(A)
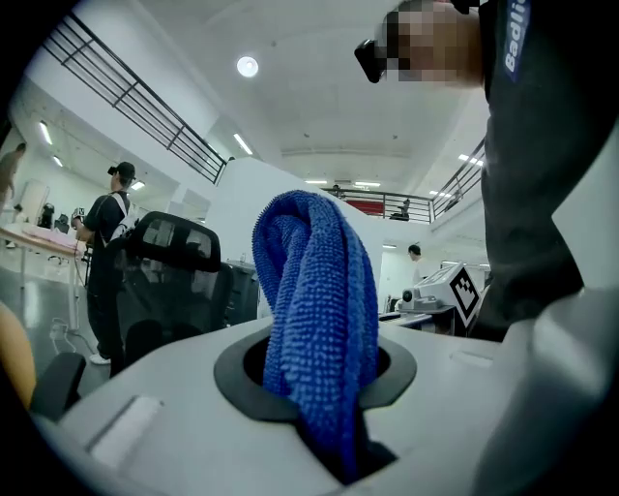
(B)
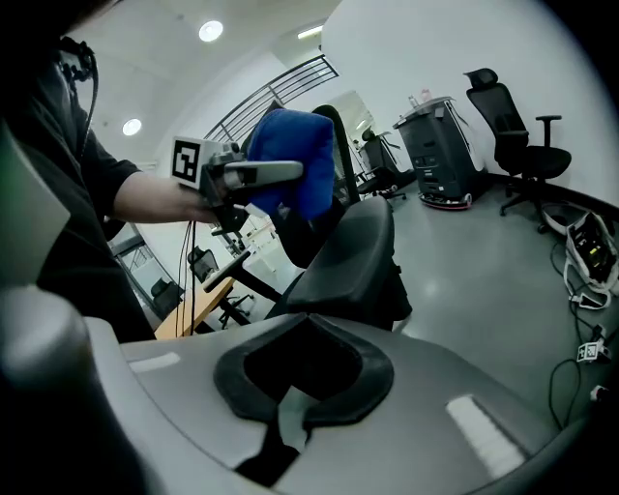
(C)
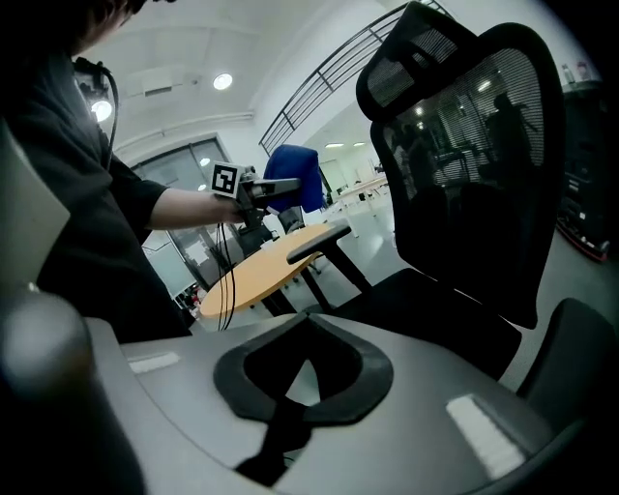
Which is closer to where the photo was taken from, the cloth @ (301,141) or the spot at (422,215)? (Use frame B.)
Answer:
The cloth @ (301,141).
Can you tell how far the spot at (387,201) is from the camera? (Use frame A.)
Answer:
389 cm.
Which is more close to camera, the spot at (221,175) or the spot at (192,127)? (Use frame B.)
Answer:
The spot at (221,175).
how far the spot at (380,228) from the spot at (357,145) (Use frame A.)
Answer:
387 cm.
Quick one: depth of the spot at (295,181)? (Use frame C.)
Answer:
29 cm.
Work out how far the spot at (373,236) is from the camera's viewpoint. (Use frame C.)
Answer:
209 cm.
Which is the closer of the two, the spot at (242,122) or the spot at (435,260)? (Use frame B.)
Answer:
The spot at (435,260).
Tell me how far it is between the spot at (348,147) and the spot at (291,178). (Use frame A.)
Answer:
332 cm.
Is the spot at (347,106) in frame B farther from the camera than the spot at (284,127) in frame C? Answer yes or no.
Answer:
No.
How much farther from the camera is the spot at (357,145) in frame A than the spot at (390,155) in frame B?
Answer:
224 cm.
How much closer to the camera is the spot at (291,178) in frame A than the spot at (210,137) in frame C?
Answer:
86 cm.
